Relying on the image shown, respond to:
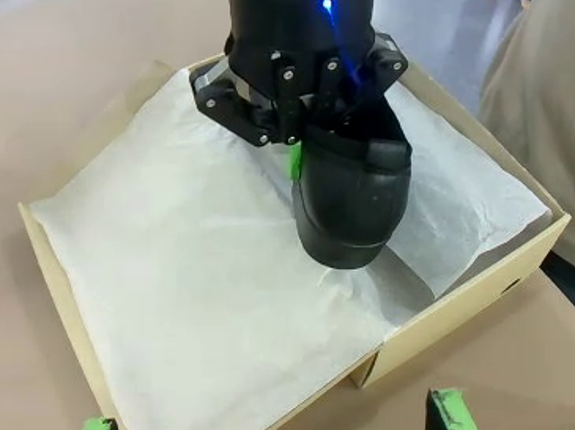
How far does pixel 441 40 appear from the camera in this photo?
195.6cm

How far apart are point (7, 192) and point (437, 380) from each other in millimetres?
531

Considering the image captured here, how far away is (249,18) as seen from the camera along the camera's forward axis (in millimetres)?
279

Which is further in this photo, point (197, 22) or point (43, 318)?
point (197, 22)

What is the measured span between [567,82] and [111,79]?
1.821 ft

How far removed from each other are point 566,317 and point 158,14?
667 mm

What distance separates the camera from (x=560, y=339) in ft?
1.552

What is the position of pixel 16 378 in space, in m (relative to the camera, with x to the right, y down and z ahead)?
(-0.268, 0.161, 0.510)

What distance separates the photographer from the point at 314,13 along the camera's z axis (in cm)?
26.6

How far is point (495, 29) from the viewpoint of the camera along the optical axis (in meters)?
1.962

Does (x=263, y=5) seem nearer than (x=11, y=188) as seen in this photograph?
Yes

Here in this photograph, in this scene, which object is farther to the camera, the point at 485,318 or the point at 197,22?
the point at 197,22

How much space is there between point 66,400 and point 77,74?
45.6 centimetres

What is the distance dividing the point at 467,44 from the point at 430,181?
1683 millimetres

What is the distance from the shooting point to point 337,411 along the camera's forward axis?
46.5cm

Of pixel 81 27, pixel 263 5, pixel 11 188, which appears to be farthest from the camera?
pixel 81 27

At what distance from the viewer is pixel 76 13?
0.834 meters

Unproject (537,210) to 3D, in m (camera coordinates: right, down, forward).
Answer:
(0.189, -0.004, 0.407)

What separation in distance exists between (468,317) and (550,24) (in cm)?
27.8

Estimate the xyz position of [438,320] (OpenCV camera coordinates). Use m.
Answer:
(0.116, 0.080, 0.426)

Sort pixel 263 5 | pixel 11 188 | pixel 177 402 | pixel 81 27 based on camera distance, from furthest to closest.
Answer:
pixel 81 27 > pixel 11 188 > pixel 177 402 > pixel 263 5

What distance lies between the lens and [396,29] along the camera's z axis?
6.590 feet

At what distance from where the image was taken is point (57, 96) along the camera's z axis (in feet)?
2.392
